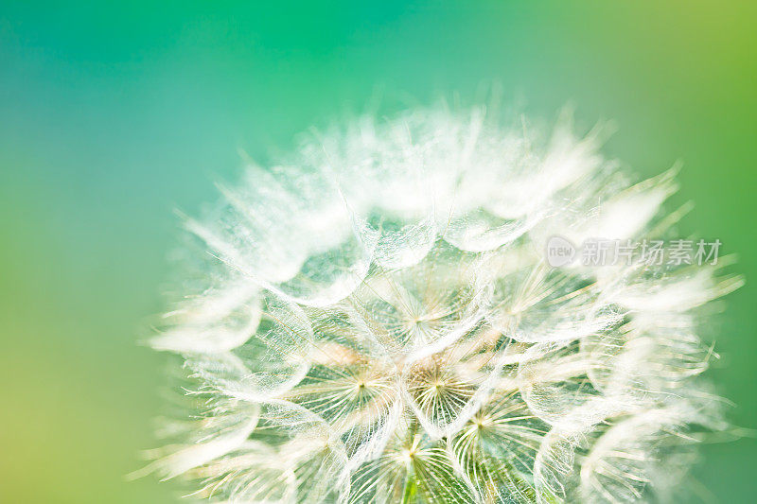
Tip to tip, the white dandelion seed measures about 0.06 m.
The depth of the white dandelion seed is 0.08 m.
